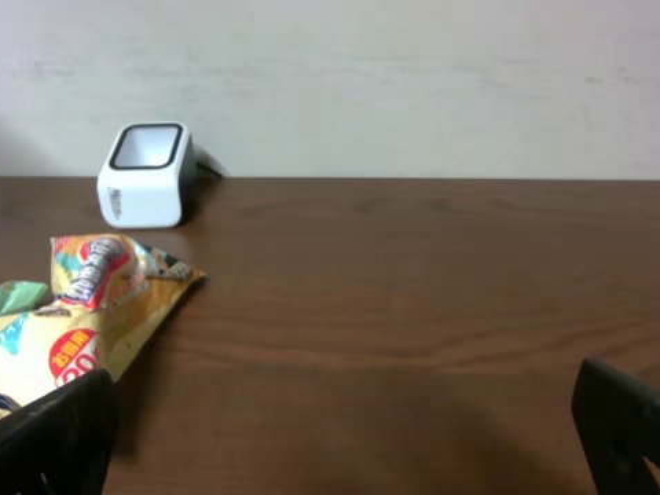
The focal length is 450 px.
[request] If this image were split down the middle into two tiles, which tile would hold the green packet at 14,297, left or right?
[reply] left
[request] If the photo were rotated a quarter turn counterclockwise, would the green packet at 14,297 end up nearer the bottom or top?
[reply] bottom
[request] Is it false that the yellowish wrapper is closer to the camera than the green packet at 14,297?
[reply] no
[request] Sideways bump of the yellowish wrapper with the gripper: trailing edge is right or left, camera view?
[reply] right
[request] If an editor dragged the two together until they overlapped, respecting occlusion by depth, which of the green packet at 14,297 or the yellowish wrapper would get covered?
[reply] the green packet
